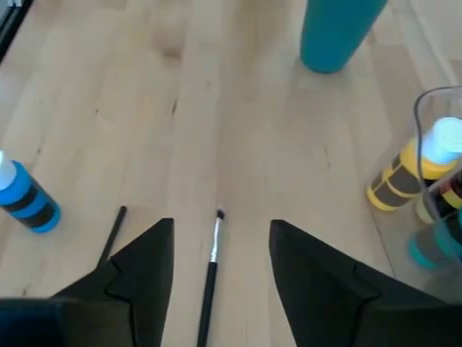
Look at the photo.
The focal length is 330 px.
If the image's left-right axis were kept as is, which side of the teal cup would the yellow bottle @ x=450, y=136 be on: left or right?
right
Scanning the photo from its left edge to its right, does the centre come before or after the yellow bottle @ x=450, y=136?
before
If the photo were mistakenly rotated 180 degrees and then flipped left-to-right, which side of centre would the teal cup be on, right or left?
right
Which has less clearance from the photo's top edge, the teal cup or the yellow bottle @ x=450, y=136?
the teal cup
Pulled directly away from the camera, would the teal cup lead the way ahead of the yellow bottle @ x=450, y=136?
yes
